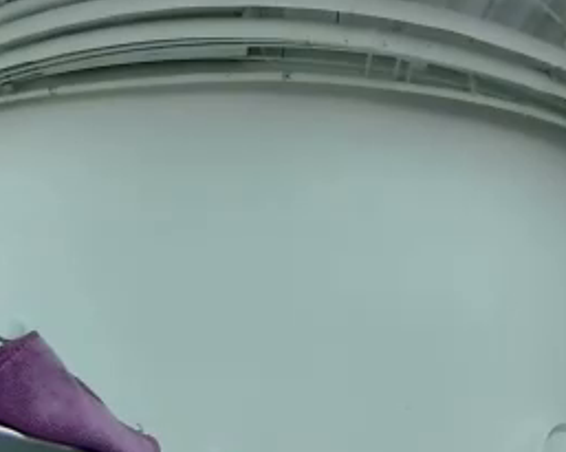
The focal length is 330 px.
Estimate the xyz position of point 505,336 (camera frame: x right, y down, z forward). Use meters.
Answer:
(1.027, 0.453, 1.287)

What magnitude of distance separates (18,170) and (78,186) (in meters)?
0.51

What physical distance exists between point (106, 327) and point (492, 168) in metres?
2.08

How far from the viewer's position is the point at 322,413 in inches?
46.05

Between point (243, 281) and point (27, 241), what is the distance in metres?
1.21

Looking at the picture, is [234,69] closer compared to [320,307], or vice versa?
[320,307]

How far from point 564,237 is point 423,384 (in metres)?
1.16

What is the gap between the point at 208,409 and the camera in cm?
118.3

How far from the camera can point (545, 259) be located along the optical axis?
144.4 centimetres

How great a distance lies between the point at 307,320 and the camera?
1.33 metres

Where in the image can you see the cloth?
(62,422)

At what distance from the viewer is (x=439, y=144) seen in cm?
171.0

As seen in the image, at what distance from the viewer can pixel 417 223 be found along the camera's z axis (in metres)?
1.52

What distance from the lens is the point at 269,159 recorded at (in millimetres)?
1666

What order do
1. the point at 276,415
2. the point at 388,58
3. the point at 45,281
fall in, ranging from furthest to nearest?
the point at 388,58 → the point at 45,281 → the point at 276,415

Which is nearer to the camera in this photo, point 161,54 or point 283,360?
point 283,360

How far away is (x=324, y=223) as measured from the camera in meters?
1.52

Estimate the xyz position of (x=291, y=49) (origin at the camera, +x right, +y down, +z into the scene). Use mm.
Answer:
(47, -976, 1821)
